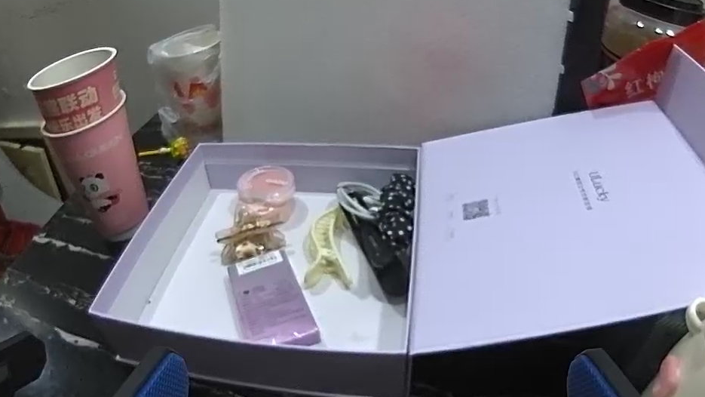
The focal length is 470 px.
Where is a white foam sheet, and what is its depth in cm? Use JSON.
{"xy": [360, 41], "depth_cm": 40.3}
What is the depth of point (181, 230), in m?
0.407
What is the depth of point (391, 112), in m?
0.428
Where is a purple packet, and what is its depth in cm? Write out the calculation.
Location: (268, 296)
Edge pixels: (236, 317), (302, 293)
Size in pixels = √((302 − 236)² + (317 − 293)²) = 70 px
True size ≈ 5.2 cm
Distance from the camera = focal length × true size / size in pixels = 470 × 5.2 / 70 = 34.9 cm
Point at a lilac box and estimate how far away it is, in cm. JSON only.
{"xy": [611, 214], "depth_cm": 27.3}
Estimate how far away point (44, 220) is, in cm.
85.6
